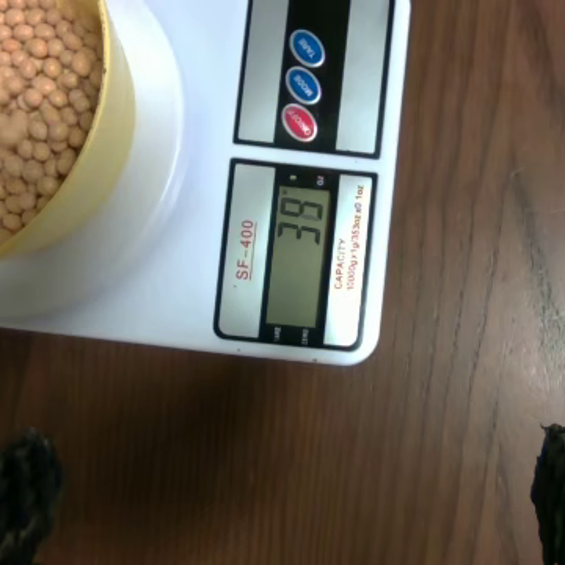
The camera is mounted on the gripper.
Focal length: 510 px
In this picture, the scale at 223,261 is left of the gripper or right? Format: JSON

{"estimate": "left"}

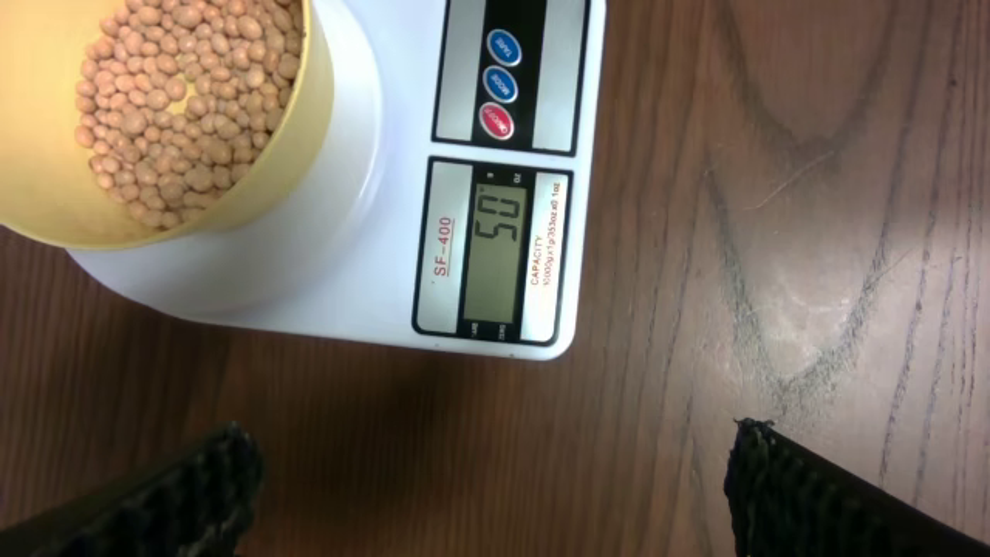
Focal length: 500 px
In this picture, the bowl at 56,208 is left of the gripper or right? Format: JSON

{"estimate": "left"}

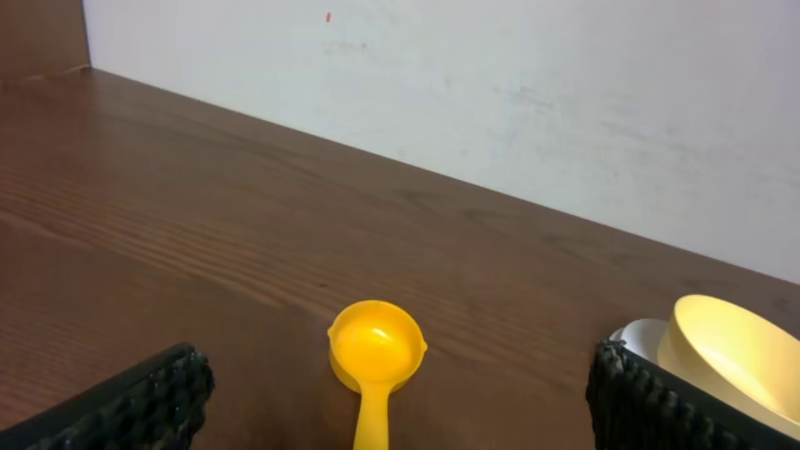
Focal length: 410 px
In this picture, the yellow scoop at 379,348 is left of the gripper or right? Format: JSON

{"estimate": "left"}

